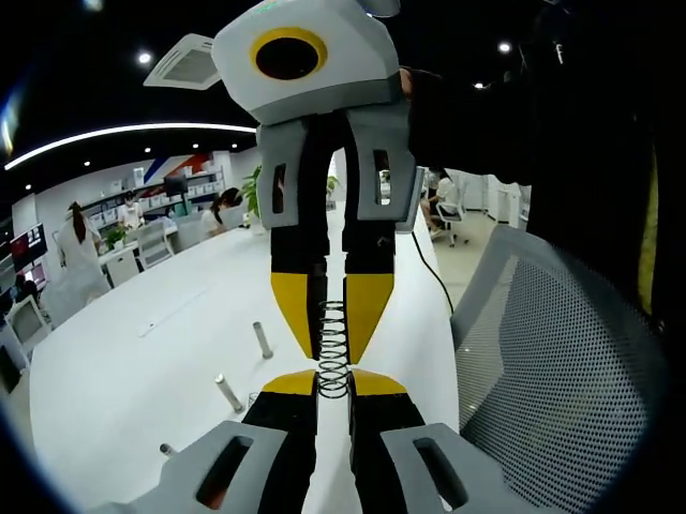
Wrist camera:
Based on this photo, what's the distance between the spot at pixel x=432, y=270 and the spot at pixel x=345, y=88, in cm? 46.8 centimetres
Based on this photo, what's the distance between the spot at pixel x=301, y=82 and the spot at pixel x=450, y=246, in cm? 326.9 centimetres
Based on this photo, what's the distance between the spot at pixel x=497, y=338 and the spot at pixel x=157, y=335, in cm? 58.5 centimetres
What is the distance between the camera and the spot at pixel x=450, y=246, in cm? 291.6 centimetres
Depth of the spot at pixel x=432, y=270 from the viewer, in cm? 48.5 centimetres
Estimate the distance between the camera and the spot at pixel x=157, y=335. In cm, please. 34.2 centimetres
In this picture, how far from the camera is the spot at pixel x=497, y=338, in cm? 21.1 centimetres
